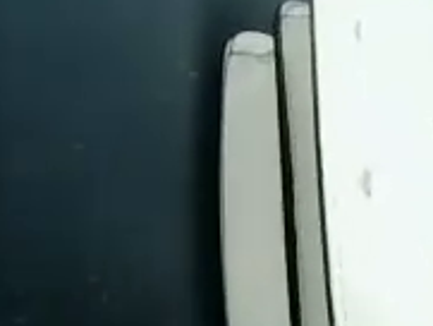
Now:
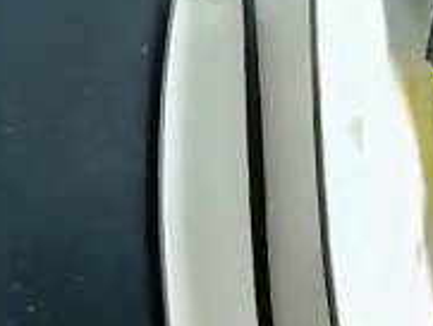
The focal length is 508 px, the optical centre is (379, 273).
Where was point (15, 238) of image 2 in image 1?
[90, 241]
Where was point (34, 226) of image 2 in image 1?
[106, 231]
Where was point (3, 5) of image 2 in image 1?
[65, 41]
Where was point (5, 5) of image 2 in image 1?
[67, 41]
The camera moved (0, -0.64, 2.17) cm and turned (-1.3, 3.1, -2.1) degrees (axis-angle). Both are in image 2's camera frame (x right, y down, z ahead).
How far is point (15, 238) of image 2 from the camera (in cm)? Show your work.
Match in image 1: (90, 241)
Lens distortion: too large to triangulate
Depth ≈ 9.6 cm
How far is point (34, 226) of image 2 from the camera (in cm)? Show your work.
Match in image 1: (106, 231)
Lens distortion: too large to triangulate
Depth ≈ 10.0 cm
